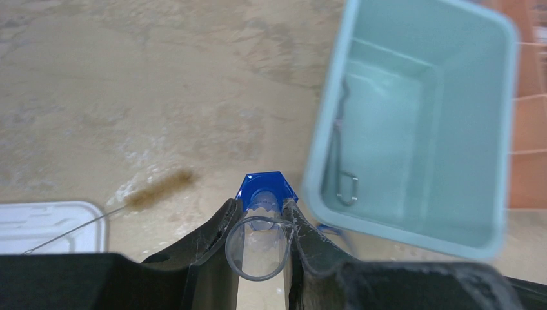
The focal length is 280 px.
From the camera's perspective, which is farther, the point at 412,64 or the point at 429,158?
the point at 412,64

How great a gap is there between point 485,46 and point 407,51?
9.4 cm

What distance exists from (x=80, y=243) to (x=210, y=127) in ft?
0.702

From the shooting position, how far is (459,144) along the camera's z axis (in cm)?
35.7

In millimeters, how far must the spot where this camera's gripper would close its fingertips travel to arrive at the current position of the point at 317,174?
120

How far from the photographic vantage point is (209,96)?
1.319 feet

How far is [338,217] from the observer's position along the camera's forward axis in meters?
0.255

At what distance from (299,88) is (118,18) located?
28.3cm

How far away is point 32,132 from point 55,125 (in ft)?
0.090

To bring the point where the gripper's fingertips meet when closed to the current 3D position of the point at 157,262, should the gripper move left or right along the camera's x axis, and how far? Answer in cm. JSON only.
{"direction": "left", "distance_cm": 2.2}

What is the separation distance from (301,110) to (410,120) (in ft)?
0.596

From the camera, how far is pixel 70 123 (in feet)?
1.195

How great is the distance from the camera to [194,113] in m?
0.394

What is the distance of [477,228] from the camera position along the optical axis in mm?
297

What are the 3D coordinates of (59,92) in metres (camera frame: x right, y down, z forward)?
(-0.293, -0.088, 0.368)

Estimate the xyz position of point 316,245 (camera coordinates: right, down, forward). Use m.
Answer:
(0.012, 0.026, 0.083)

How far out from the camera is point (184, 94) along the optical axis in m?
0.396

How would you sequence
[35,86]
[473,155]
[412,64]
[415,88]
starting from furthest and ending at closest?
1. [415,88]
2. [412,64]
3. [35,86]
4. [473,155]

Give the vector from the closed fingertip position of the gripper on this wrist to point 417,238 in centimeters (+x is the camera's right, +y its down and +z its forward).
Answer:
(14.2, 5.3, 11.8)

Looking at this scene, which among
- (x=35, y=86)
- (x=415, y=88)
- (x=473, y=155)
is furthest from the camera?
(x=415, y=88)

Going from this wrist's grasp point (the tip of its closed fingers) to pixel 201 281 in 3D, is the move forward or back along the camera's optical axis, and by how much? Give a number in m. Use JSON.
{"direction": "back", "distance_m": 0.087}

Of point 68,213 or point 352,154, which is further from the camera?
point 352,154

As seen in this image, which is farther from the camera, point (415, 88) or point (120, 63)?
point (415, 88)

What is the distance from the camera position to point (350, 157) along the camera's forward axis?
42.2cm

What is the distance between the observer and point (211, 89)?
1.326 ft

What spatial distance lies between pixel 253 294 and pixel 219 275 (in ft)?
1.063

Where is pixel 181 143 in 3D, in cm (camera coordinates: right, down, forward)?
(-13.4, -2.0, 38.5)
